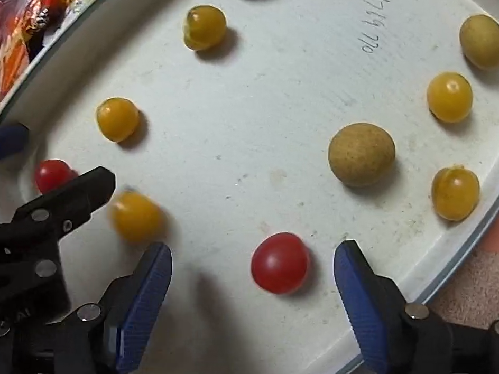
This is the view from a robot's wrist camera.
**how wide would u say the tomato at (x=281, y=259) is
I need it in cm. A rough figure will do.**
Maybe 2 cm.

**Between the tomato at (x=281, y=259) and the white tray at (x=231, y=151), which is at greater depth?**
Looks like the white tray.

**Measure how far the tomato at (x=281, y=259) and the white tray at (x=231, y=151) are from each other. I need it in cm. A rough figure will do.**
Estimated: 5 cm.

